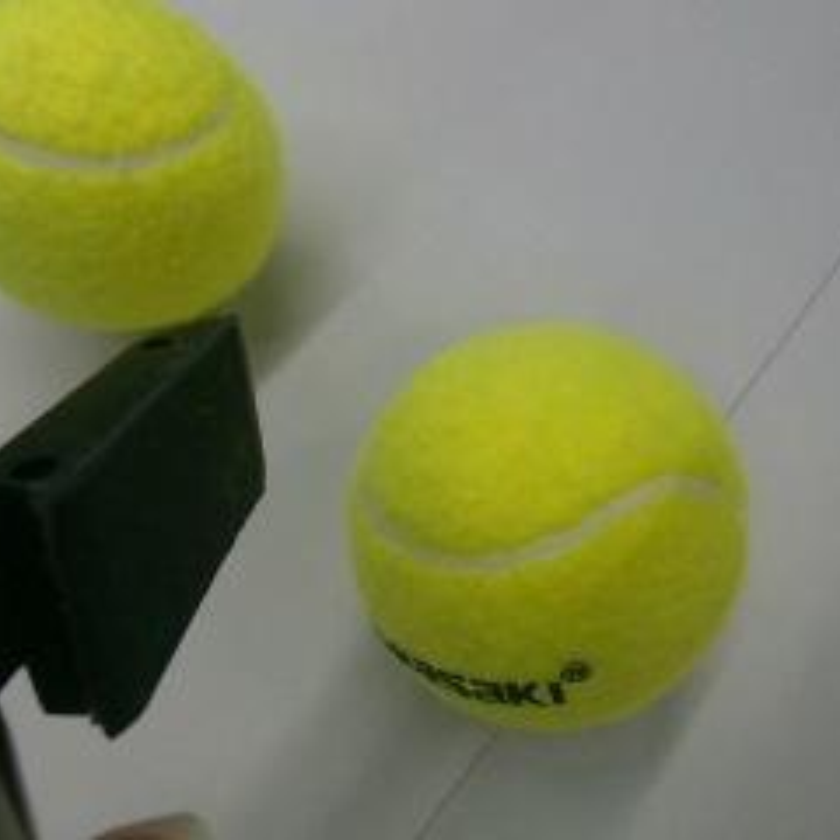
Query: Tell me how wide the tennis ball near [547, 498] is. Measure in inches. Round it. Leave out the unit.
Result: 2
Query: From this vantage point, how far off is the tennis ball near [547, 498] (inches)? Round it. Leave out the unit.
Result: 4
